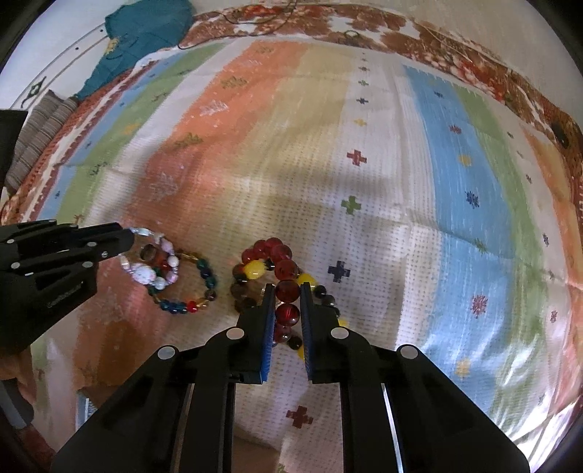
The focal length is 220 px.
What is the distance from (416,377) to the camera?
0.170 ft

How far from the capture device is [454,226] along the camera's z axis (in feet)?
0.560

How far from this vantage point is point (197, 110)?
0.250 m

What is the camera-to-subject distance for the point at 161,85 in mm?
301

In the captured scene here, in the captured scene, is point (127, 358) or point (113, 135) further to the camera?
point (113, 135)

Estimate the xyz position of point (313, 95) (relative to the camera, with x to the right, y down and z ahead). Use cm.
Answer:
(3.0, -18.5, 24.9)

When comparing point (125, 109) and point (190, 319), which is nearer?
point (190, 319)

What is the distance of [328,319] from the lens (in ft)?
0.297

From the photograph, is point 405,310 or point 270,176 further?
point 270,176

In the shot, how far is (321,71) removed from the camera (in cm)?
27.8

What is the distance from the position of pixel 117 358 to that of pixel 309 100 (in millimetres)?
352

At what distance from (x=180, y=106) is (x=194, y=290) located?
0.265 meters

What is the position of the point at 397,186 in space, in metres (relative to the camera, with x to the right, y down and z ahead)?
(0.099, -0.048, 0.187)

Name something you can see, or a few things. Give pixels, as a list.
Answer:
- red bead bracelet (280, 262)
- yellow-and-black bracelet (251, 271)
- pale bead bracelet (155, 267)
- multicoloured bracelet (204, 287)

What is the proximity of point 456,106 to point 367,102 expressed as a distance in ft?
0.632

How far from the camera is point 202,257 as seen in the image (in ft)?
0.574

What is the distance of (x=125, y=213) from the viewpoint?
0.194 m

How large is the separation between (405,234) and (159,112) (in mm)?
360
